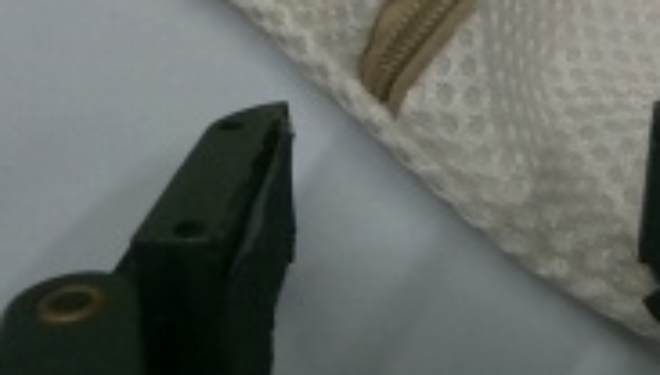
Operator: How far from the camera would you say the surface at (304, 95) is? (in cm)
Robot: 13.3cm
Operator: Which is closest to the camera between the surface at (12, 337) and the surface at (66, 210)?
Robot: The surface at (12, 337)
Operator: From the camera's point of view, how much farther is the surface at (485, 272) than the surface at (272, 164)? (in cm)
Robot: 3.2cm
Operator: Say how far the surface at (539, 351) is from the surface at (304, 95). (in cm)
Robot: 5.8cm
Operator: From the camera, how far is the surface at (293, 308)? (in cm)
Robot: 12.3cm
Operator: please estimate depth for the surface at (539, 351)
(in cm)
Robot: 13.0cm
